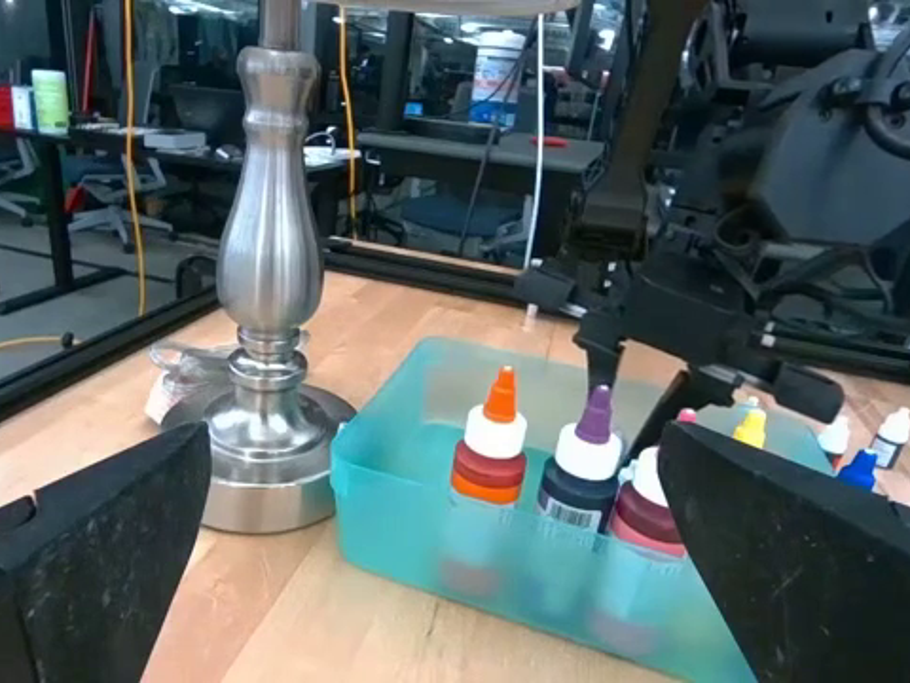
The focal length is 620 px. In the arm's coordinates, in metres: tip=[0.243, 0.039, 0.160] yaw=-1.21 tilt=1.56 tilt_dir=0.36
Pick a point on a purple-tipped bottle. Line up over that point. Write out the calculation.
Purple-tipped bottle: at (590, 456)
Where the gripper would land: below the image
Error right in the image ≈ 0.095 m
Error up in the image ≈ 0.149 m
Image right, in the arm's axes = (cos(yaw), sin(yaw)) = (cos(-1.21), sin(-1.21)) = (0.353, -0.936)
Image up, in the arm's axes = (-sin(yaw), cos(yaw)) = (0.936, 0.353)
Move = error right × image right + error up × image up = 0.095 × (0.353, -0.936) + 0.149 × (0.936, 0.353) = (0.173, -0.036) m
Target = tip + move = (0.243, 0.039) + (0.173, -0.036) = (0.416, 0.003) m
Length of the move = √(0.173² + (-0.036)²) = 0.177 m
Lined up to begin with (within 0.02 m)? 0.177 ≥ 0.02, so no
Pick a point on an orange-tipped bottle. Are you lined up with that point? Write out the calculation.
Orange-tipped bottle: at (491, 446)
Where the gripper would land: below the image
Error right in the image ≈ 0.053 m
Error up in the image ≈ 0.164 m
Image right, in the arm's axes = (cos(yaw), sin(yaw)) = (cos(-1.21), sin(-1.21)) = (0.353, -0.936)
Image up, in the arm's axes = (-sin(yaw), cos(yaw)) = (0.936, 0.353)
Move = error right × image right + error up × image up = 0.053 × (0.353, -0.936) + 0.164 × (0.936, 0.353) = (0.172, 0.008) m
Target = tip + move = (0.243, 0.039) + (0.172, 0.008) = (0.415, 0.047) m
Length of the move = √(0.172² + 0.008²) = 0.172 m
Lined up (within 0.02 m)? 0.172 ≥ 0.02, so no
